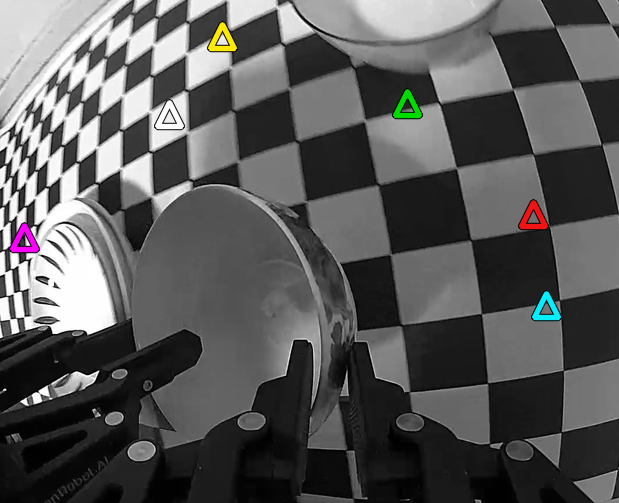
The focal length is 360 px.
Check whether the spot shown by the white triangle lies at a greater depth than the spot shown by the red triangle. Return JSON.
{"result": true}
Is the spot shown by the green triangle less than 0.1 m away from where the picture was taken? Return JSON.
{"result": false}
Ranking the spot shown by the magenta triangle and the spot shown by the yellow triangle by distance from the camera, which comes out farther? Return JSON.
{"result": "spot shown by the magenta triangle"}
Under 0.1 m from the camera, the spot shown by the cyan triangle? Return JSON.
{"result": false}
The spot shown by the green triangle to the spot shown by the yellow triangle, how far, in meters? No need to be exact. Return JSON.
{"result_m": 0.15}
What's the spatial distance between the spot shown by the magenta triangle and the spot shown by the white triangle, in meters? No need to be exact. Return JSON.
{"result_m": 0.31}
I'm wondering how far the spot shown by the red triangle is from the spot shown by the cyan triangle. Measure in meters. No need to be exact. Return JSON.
{"result_m": 0.04}
